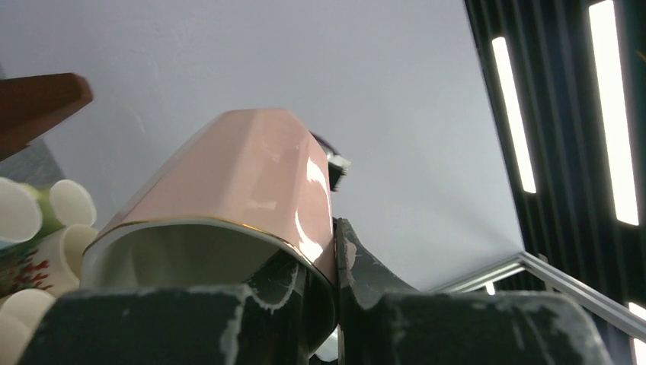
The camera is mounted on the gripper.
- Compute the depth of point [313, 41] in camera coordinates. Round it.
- roughly 72 cm
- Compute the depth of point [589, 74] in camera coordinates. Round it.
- roughly 177 cm
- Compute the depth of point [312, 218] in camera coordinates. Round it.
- roughly 12 cm
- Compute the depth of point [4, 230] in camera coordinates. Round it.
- roughly 38 cm
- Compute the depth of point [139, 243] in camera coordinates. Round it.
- roughly 13 cm
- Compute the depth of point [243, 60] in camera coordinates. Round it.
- roughly 70 cm
